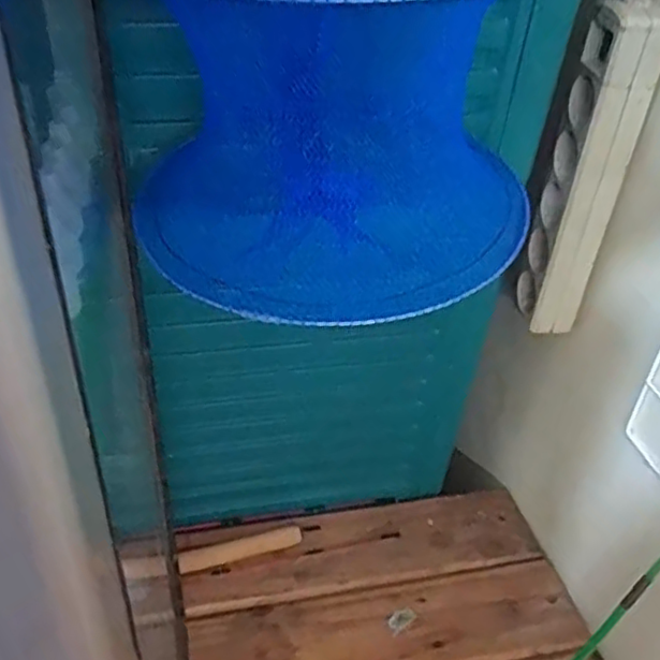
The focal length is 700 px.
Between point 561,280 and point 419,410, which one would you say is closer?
point 561,280

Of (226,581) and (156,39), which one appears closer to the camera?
(156,39)

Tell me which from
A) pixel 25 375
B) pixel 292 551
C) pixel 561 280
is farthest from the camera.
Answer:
pixel 292 551

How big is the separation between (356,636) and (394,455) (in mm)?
176

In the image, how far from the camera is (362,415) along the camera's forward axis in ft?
2.286

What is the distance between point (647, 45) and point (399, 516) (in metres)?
0.509

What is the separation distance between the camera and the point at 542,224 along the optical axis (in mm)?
604

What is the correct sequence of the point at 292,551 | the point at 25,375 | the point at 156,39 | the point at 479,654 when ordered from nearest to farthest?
the point at 25,375
the point at 156,39
the point at 479,654
the point at 292,551

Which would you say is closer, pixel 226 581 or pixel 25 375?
pixel 25 375

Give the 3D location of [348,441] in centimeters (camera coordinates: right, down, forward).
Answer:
(1.8, 11.2, 71.7)

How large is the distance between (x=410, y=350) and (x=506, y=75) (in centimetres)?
26.2

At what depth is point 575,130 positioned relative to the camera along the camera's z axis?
55.8 cm

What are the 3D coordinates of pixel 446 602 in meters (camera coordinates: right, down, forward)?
(0.113, 0.265, 0.700)

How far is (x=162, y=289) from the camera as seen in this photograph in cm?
48.1

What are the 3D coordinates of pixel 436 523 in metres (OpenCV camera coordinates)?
(0.114, 0.207, 0.769)

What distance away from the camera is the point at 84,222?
10.12 inches

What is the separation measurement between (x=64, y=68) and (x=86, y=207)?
10.6cm

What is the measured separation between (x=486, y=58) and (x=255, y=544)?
51.3 centimetres

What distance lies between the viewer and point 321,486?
751mm

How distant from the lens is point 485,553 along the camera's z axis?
749 millimetres

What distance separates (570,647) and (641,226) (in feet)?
1.273

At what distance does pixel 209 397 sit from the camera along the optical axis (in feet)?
2.025

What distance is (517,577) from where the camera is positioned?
0.727 meters
